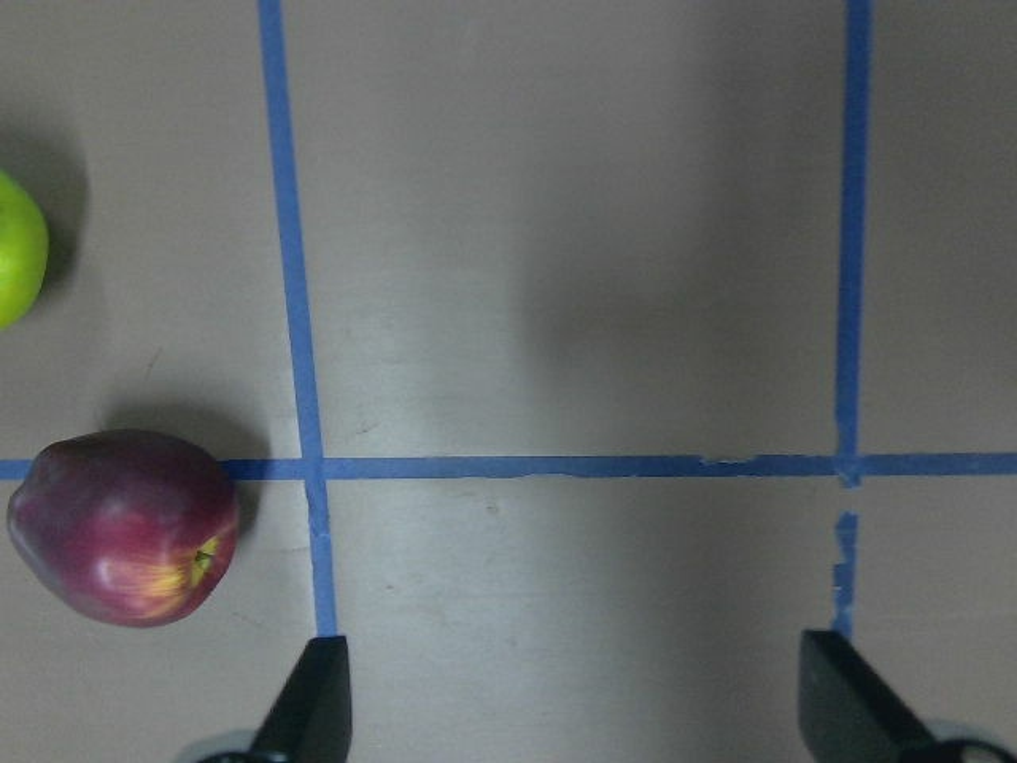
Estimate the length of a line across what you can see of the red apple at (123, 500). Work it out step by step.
True span ≈ 7.0 cm
Edges: (123, 431), (123, 623)
Span in pixels = 623 − 431 = 192 px
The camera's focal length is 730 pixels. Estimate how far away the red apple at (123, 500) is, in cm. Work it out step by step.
Depth = focal length × true span / span in pixels = 730 × 7.0 / 192 = 26.6 cm
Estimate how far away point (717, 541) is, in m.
0.311
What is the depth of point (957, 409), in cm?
29.7
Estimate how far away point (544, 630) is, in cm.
32.2
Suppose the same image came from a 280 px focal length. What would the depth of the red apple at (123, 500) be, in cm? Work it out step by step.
Depth = focal length × true span / span in pixels = 280 × 7.0 / 192 = 10.2 cm
